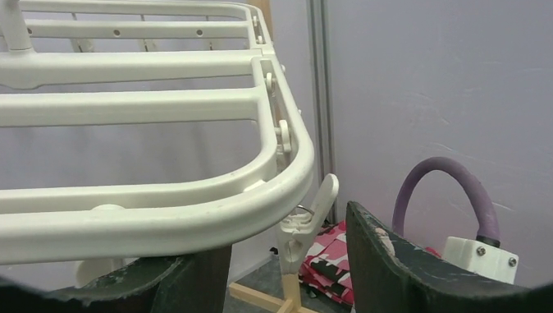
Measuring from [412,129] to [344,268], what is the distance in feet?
0.904

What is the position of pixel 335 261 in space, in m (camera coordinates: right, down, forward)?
(0.108, 0.190, 0.632)

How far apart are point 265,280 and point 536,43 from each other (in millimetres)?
583

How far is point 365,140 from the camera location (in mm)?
719

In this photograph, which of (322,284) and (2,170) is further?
(322,284)

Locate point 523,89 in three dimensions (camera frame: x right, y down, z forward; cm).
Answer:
(34.1, -9.2, 47.2)

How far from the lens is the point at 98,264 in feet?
0.337

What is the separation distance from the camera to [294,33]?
2.370ft

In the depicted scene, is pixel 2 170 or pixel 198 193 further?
pixel 2 170

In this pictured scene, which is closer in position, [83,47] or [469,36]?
[83,47]

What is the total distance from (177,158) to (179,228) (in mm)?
531

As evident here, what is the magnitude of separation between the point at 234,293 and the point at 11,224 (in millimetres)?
607

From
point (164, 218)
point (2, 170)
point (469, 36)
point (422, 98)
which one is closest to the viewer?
point (164, 218)

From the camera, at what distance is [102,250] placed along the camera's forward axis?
92 millimetres

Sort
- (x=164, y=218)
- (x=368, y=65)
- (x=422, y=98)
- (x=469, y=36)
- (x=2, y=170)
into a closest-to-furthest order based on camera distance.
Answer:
(x=164, y=218)
(x=2, y=170)
(x=469, y=36)
(x=422, y=98)
(x=368, y=65)

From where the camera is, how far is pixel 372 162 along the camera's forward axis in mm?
722

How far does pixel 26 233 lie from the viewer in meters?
0.091

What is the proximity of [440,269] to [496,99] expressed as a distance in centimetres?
52.2

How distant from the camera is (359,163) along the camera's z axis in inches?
29.65

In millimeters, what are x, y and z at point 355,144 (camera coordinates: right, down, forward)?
(168, -26, 744)

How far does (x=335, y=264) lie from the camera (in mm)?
626

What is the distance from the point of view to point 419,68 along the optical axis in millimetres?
584

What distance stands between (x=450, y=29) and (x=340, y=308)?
18.86 inches
